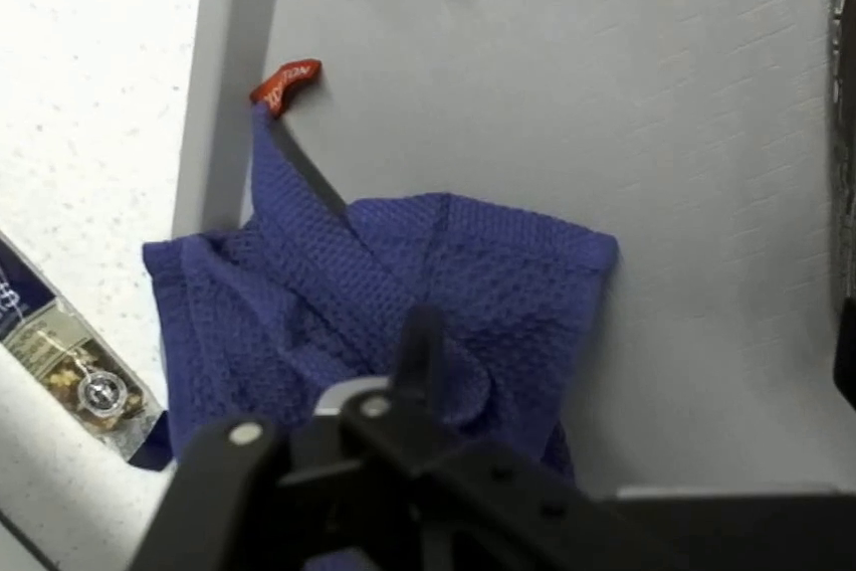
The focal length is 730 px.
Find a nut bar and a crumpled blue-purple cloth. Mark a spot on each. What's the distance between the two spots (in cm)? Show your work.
Nut bar: at (38, 326), depth: about 32.6 cm
Crumpled blue-purple cloth: at (496, 265), depth: about 25.6 cm
Offset across the image: about 20.6 cm
Depth offset = 32.6 - 25.6 = 7.0 cm
Straight-line distance = sqrt(offset across the image^2 + depth offset^2) = sqrt(20.6^2 + 7.0^2) = 21.8 cm
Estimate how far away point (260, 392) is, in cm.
25.4
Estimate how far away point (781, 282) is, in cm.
25.3
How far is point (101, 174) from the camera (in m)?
0.31
